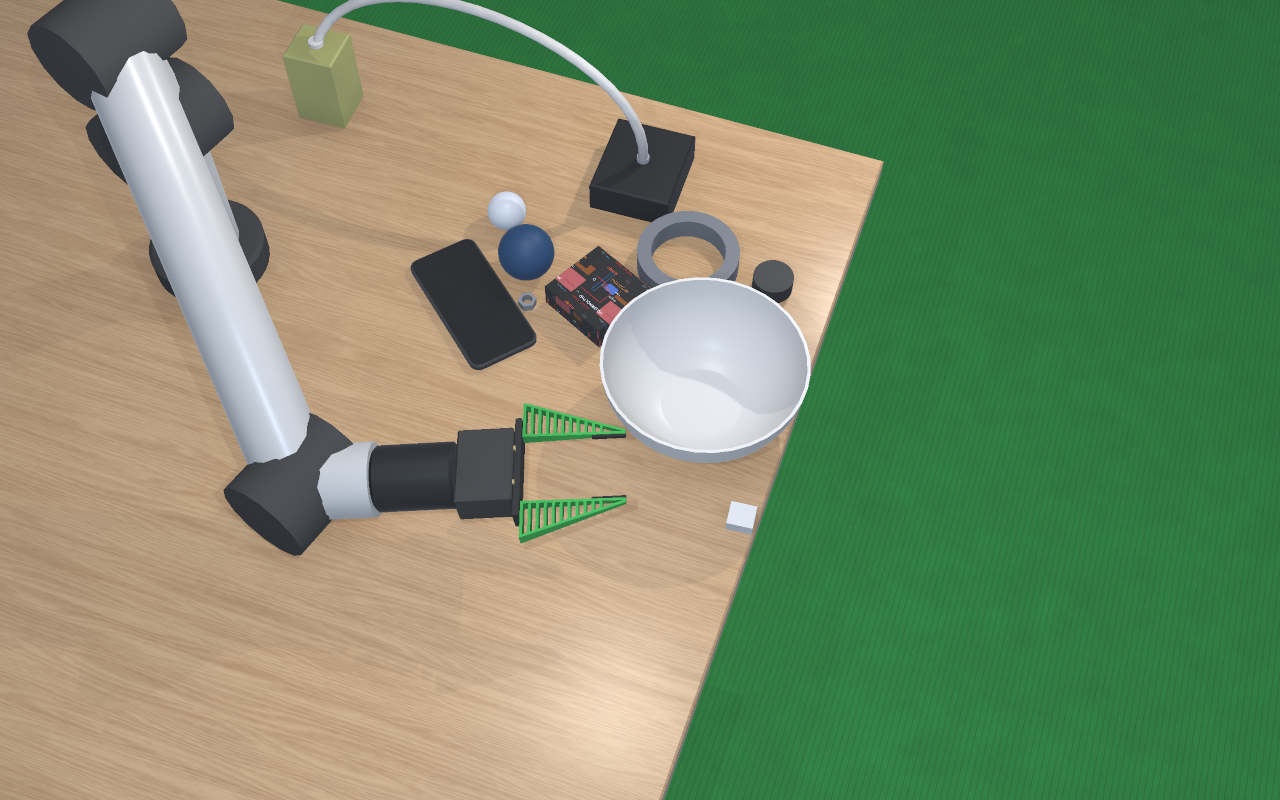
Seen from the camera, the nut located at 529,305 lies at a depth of 1.42 m.
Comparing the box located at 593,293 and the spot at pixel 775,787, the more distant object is the spot at pixel 775,787.
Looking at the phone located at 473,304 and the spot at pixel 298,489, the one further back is the phone located at 473,304.
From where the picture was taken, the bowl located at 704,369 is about 1.39 m away.
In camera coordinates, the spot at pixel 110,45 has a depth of 1.17 m.
